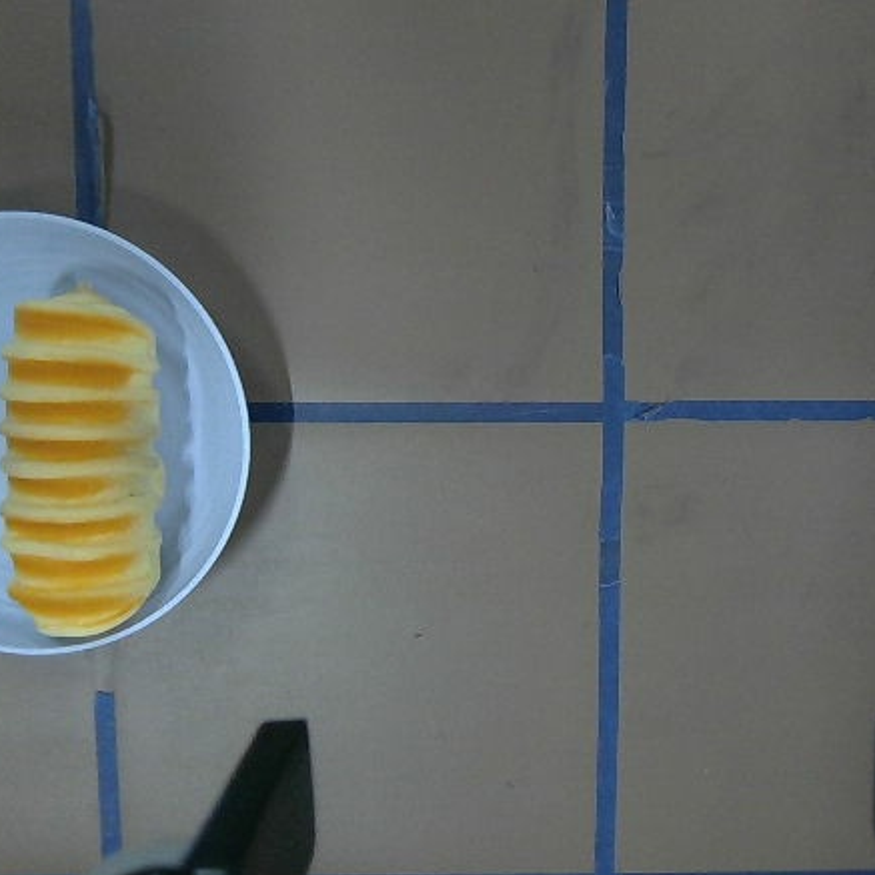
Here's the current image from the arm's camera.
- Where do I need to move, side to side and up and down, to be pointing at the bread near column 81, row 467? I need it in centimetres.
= left: 20.0 / up: 0.3
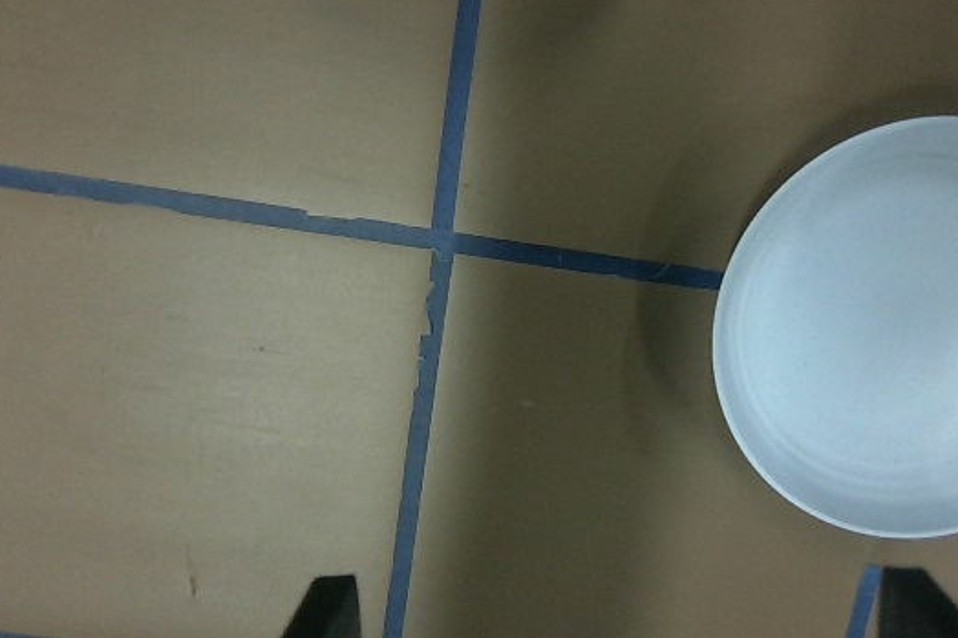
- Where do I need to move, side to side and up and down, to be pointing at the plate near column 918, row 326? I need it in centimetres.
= right: 16.7 / up: 0.8
